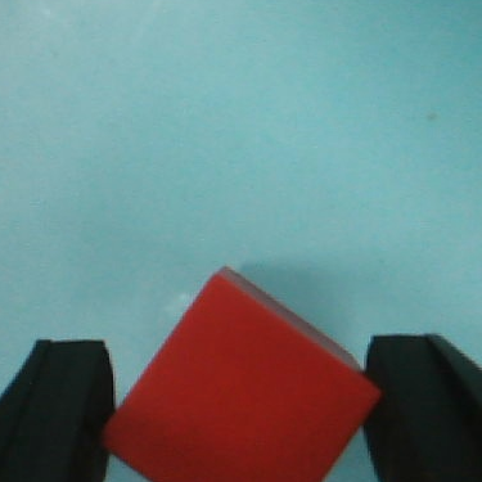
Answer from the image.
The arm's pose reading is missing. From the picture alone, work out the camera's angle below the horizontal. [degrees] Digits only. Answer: 89
